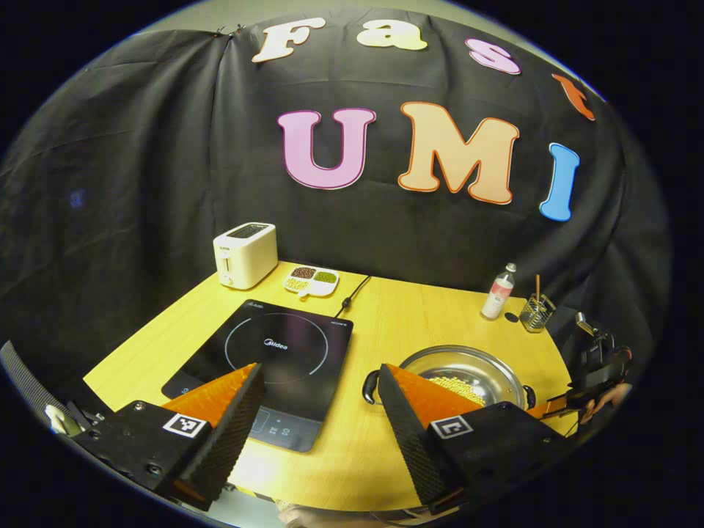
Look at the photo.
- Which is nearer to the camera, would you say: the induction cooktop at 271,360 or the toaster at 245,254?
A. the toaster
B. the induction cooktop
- B. the induction cooktop
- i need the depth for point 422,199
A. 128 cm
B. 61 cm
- B. 61 cm
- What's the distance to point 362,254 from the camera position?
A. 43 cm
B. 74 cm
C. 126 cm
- B. 74 cm
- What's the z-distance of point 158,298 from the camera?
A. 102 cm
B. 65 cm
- B. 65 cm
